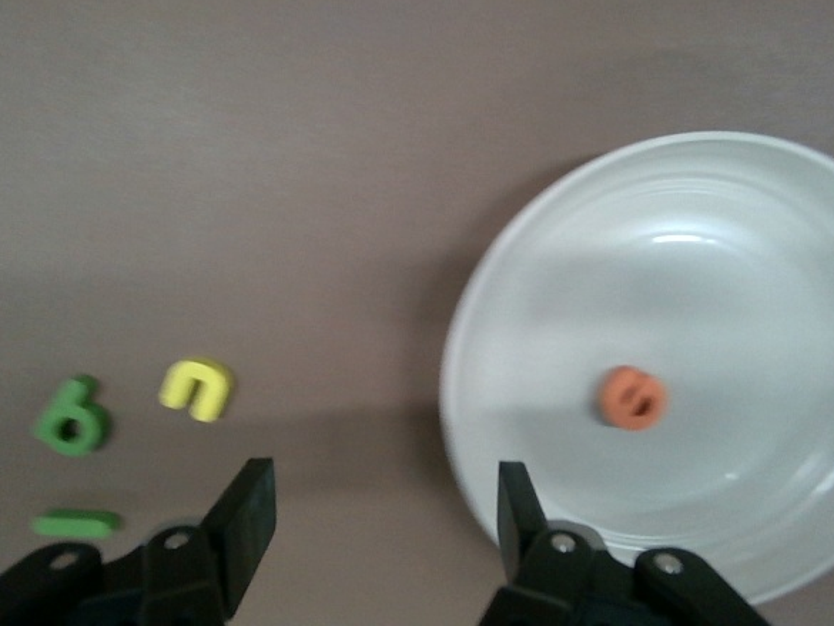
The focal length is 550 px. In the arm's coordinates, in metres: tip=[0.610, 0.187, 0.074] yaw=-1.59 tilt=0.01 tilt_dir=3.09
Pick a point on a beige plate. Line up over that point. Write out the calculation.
Beige plate: at (764, 197)
Where the gripper would land: (399, 400)
Gap right in the picture ≈ 0.149 m
Gap up in the picture ≈ 0.085 m
Picture right, in the arm's axes = (cos(yaw), sin(yaw)) = (cos(-1.59), sin(-1.59)) = (-0.019, -1.000)
Picture up, in the arm's axes = (-sin(yaw), cos(yaw)) = (1.000, -0.019)
Move = gap right · picture right + gap up · picture up = 0.149 · (-0.019, -1.000) + 0.085 · (1.000, -0.019) = (0.082, -0.151) m
Goal = tip + move = (0.610, 0.187) + (0.082, -0.151) = (0.692, 0.036) m
Distance to move = √(0.082² + (-0.151)²) = 0.172 m
Already lined up (within 0.02 m)? 0.172 ≥ 0.02, so no
